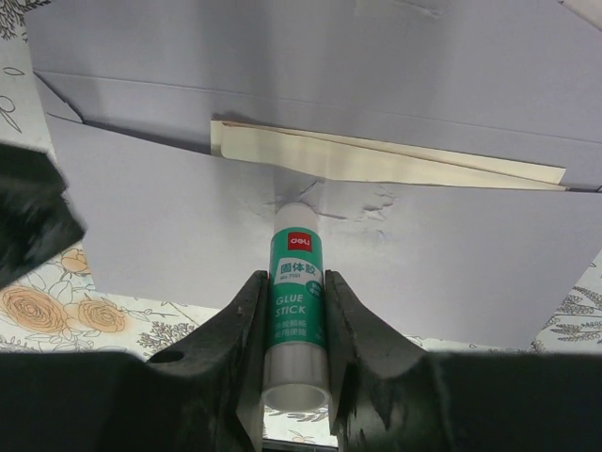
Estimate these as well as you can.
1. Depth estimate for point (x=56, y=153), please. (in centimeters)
I'd estimate 16.4 cm.
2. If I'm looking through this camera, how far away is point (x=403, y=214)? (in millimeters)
Maybe 164 mm.
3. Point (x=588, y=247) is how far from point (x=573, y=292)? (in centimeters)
Somewhere around 2.5 cm.
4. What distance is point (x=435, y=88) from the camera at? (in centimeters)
Roughly 13.4 cm from the viewpoint.
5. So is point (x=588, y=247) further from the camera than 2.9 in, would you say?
Yes.
